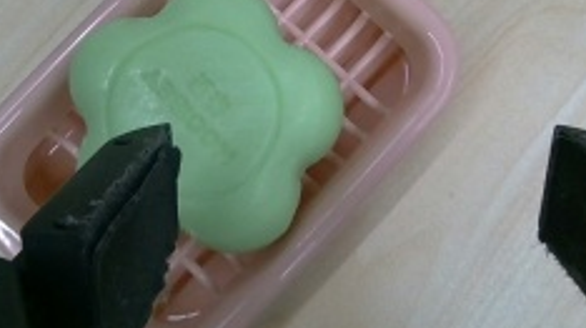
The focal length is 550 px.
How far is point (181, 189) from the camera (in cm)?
11.9
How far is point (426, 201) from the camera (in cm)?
17.1
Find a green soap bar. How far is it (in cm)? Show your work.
Pixel: (196, 68)
Edge pixels: (98, 30), (304, 168)
Span in pixels = √((304 - 98)² + (168 - 30)²) = 248 px
True span ≈ 5.7 cm
Distance = focal length · true span / span in pixels = 550 · 5.7 / 248 = 12.6 cm
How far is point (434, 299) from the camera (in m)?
0.168
